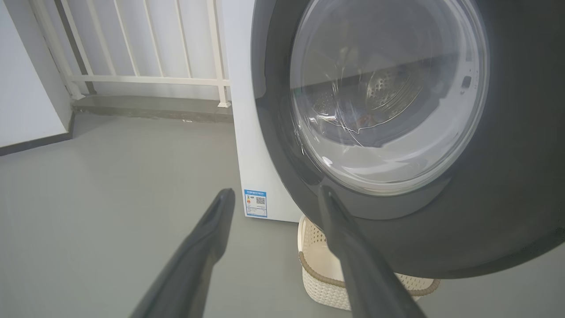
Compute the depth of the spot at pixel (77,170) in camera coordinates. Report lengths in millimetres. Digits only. 945
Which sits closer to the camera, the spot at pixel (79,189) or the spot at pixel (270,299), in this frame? spot at pixel (270,299)
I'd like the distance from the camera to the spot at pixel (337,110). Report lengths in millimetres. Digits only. 494
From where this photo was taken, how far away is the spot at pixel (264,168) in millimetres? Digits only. 583
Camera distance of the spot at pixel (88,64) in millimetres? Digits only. 1295
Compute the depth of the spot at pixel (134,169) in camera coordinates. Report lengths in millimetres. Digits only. 962
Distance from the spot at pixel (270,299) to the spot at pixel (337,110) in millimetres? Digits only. 472
